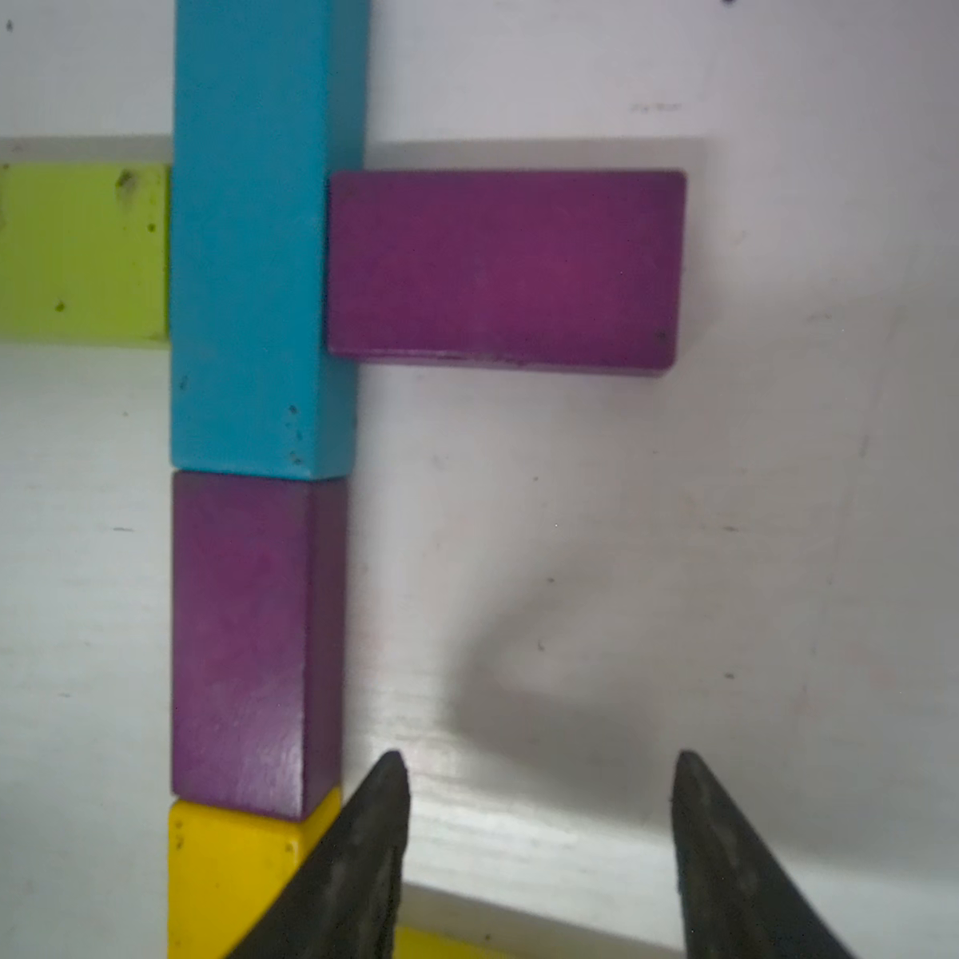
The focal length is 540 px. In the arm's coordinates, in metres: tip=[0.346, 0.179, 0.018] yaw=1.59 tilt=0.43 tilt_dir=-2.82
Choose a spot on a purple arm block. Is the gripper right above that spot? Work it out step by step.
Purple arm block: at (503, 264)
Going straight down, the gripper lands at: (540, 745)
Error right in the picture ≈ -0.004 m
Error up in the picture ≈ 0.083 m
Picture right, in the arm's axes = (cos(yaw), sin(yaw)) = (cos(1.59), sin(1.59)) = (-0.019, 1.000)
Picture up, in the arm's axes = (-sin(yaw), cos(yaw)) = (-1.000, -0.019)
Move = error right × picture right + error up × picture up = -0.004 × (-0.019, 1.000) + 0.083 × (-1.000, -0.019) = (-0.083, -0.006) m
Goal = tip + move = (0.346, 0.179) + (-0.083, -0.006) = (0.263, 0.173) m
Distance to move = √((-0.083)² + (-0.006)²) = 0.083 m
Lined up (within 0.02 m)? 0.083 ≥ 0.02, so no
